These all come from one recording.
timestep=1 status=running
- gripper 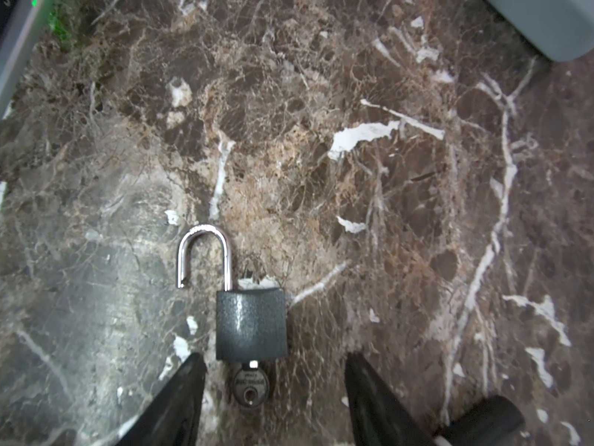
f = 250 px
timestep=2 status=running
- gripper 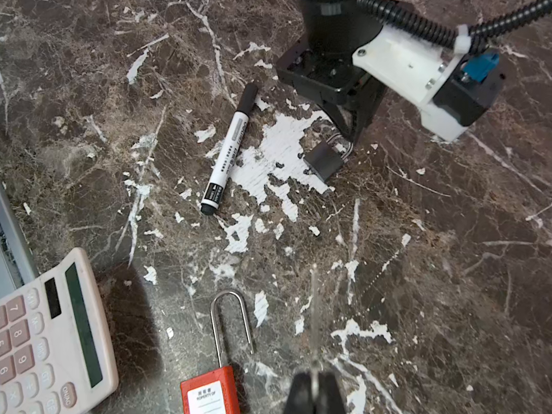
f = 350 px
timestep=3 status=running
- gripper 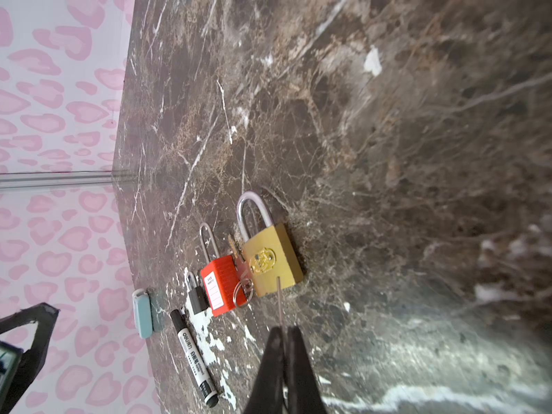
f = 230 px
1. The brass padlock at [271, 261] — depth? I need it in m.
Roughly 0.16 m
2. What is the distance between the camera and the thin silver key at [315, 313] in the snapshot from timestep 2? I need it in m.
Roughly 0.31 m
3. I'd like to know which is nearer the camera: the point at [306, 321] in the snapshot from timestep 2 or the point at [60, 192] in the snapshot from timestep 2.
The point at [306, 321] in the snapshot from timestep 2
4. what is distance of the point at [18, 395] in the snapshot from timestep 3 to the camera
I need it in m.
Roughly 0.21 m
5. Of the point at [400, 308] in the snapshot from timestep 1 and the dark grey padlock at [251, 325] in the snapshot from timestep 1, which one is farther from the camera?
The point at [400, 308] in the snapshot from timestep 1
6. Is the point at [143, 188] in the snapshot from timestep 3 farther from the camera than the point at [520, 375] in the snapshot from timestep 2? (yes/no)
Yes
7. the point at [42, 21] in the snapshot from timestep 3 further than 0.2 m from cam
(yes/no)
Yes
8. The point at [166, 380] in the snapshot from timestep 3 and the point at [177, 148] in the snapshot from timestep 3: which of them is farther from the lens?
The point at [166, 380] in the snapshot from timestep 3
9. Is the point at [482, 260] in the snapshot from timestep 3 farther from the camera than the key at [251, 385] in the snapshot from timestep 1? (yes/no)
No
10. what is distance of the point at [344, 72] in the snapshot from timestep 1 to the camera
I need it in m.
Roughly 0.16 m
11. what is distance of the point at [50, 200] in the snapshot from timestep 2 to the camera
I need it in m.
Roughly 0.39 m
